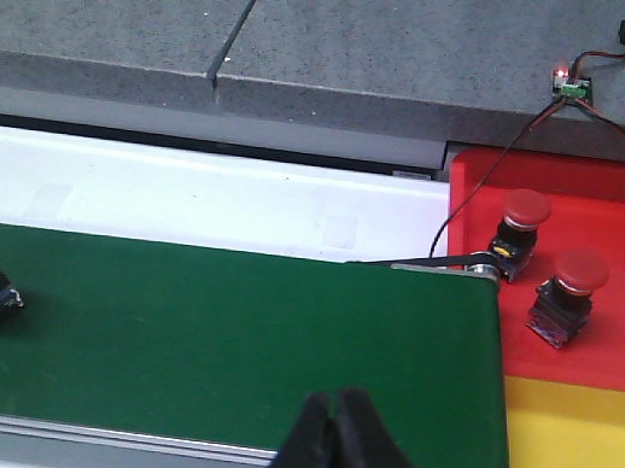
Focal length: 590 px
Does the width of the red button located at [582, 270] exceed 8.4 centimetres? Yes or no?
No.

What's the distance to the red button located at [582, 270] from the camera position (cm)?
42.3 centimetres.

